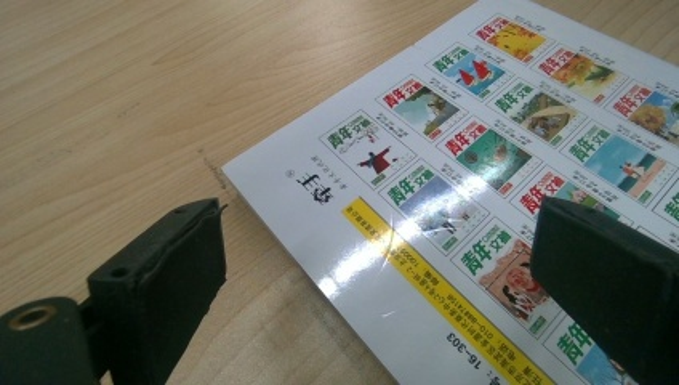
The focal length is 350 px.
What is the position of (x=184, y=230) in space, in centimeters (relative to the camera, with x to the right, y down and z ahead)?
(-3.3, 0.8, 7.3)

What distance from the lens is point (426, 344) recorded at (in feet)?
0.356

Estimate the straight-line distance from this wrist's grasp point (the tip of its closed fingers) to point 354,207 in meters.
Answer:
0.020

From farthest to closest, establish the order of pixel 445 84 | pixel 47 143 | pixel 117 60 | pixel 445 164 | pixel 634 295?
pixel 117 60
pixel 47 143
pixel 445 84
pixel 445 164
pixel 634 295

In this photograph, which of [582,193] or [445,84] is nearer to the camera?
[582,193]

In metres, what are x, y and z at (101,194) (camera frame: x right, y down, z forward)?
(-0.116, 0.001, 0.167)

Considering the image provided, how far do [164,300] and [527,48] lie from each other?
0.614 ft

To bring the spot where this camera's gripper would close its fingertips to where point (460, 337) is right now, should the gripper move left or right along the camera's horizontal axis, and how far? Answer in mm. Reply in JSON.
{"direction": "right", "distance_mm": 28}

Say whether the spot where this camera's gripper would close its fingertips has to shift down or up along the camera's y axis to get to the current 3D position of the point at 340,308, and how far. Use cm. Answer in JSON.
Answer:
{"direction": "down", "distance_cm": 3.1}

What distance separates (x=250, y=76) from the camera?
20.0cm

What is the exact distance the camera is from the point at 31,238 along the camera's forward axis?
0.158 meters

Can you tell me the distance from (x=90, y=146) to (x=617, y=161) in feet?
0.809

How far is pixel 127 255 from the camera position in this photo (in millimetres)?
63

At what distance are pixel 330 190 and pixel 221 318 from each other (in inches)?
2.57

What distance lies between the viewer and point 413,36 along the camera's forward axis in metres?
0.207

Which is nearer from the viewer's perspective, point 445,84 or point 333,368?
point 333,368

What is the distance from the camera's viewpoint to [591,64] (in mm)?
162

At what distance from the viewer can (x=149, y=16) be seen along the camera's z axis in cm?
23.8

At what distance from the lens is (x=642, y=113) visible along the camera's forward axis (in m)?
0.146

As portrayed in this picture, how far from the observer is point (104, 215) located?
0.161 m

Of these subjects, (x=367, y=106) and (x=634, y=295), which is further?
(x=367, y=106)

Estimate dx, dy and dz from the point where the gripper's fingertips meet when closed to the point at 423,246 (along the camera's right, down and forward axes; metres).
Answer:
(0.020, 0.012, 0.011)

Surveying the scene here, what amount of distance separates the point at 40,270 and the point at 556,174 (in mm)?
219

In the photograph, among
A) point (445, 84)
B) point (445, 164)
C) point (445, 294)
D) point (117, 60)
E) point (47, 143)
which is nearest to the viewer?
point (445, 294)

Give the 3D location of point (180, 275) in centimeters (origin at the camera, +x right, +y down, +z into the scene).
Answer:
(-3.2, 1.6, 6.9)

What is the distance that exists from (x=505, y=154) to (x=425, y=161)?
3.3 centimetres

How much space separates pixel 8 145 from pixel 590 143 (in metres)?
0.287
